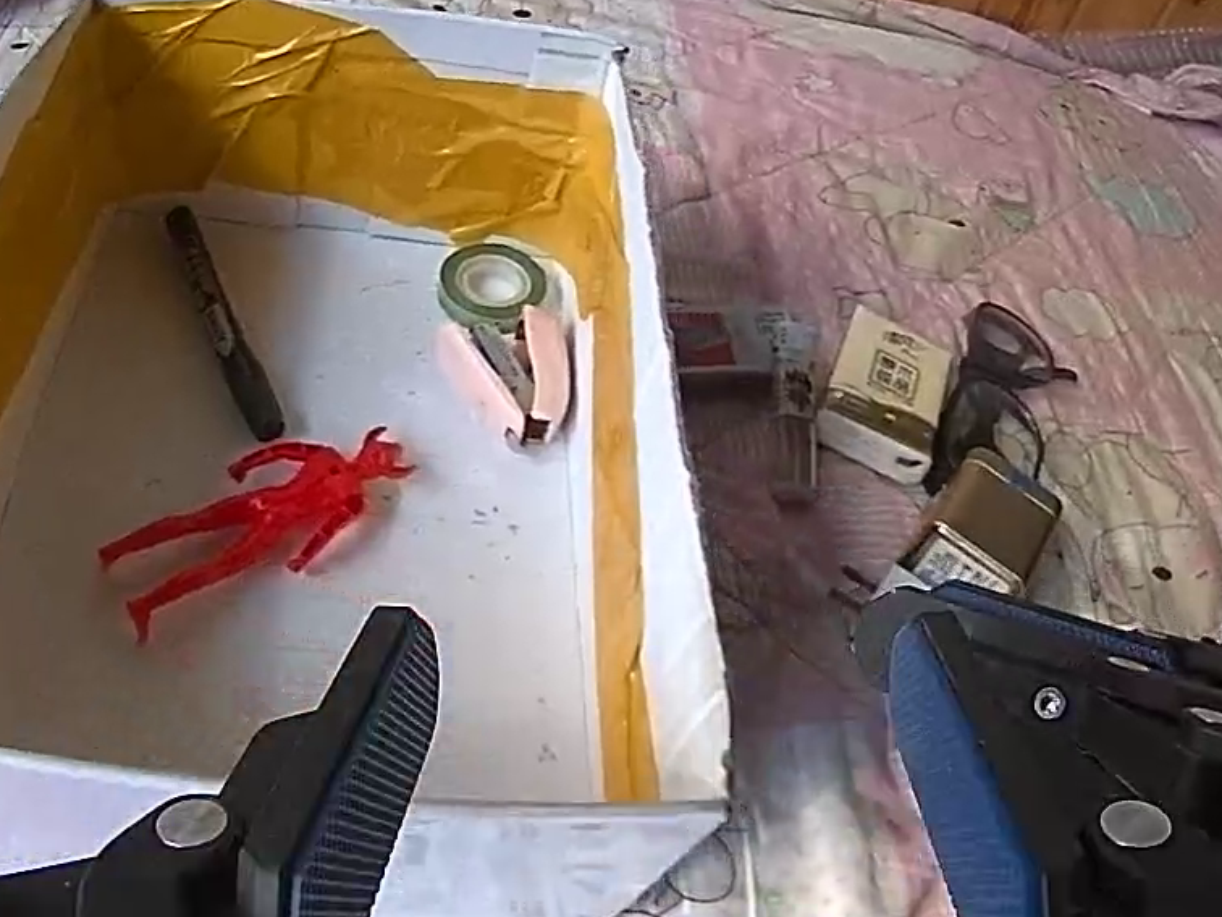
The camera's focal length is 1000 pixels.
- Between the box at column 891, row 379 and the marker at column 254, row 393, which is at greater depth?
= box
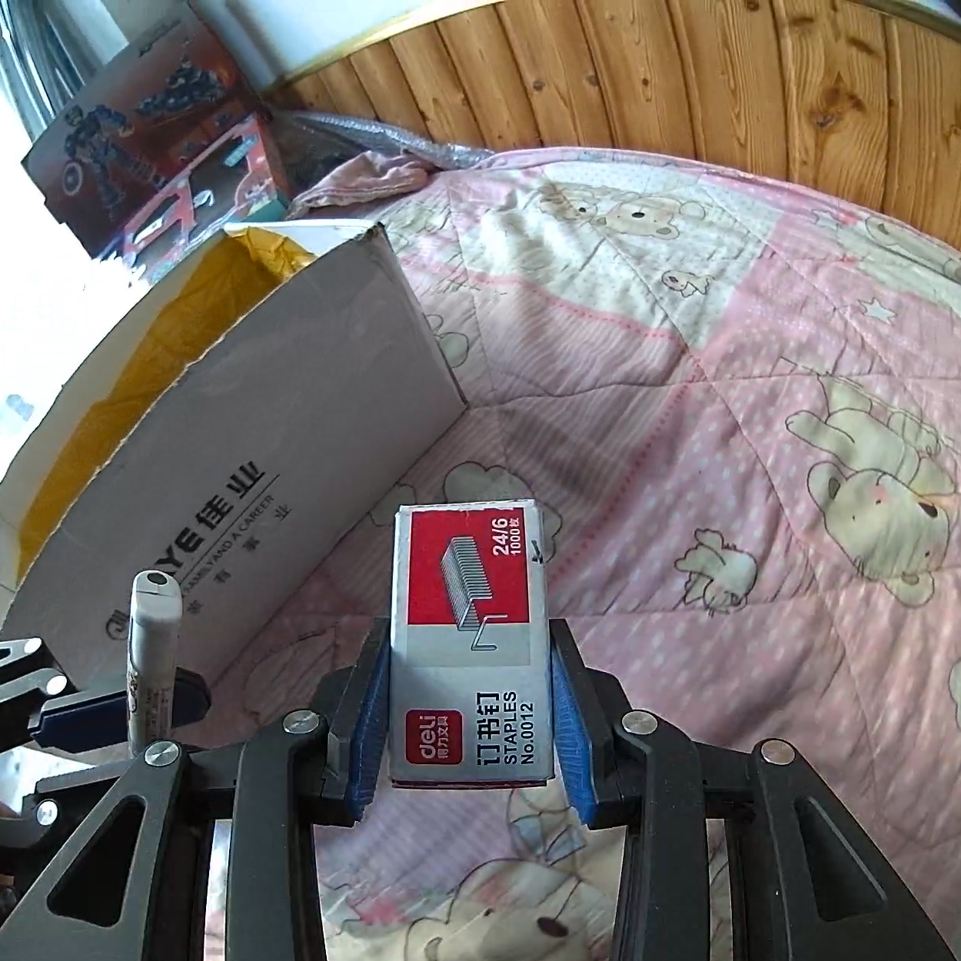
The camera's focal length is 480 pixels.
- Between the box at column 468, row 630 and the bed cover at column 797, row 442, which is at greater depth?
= bed cover
